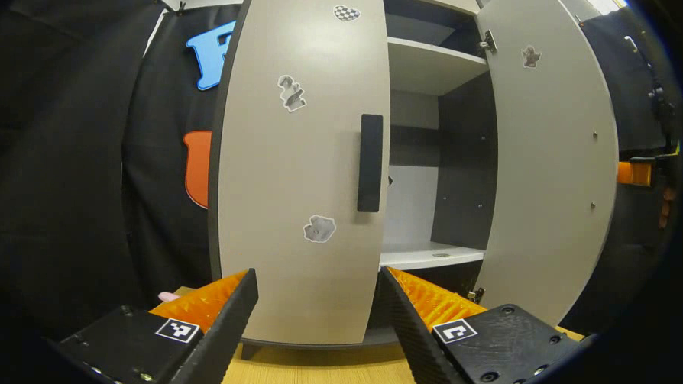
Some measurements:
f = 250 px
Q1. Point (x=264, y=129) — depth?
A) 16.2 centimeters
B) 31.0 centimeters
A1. B

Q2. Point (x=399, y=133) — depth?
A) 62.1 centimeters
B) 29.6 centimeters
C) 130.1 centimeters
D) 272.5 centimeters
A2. A

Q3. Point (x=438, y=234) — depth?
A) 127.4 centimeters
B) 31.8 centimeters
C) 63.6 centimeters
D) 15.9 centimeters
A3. C

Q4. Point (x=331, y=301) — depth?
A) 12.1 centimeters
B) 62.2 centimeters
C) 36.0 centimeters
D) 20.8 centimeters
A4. C

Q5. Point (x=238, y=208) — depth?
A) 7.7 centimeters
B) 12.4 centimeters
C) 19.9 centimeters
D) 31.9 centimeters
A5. D

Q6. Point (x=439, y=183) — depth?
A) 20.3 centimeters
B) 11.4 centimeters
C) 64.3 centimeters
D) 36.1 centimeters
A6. C

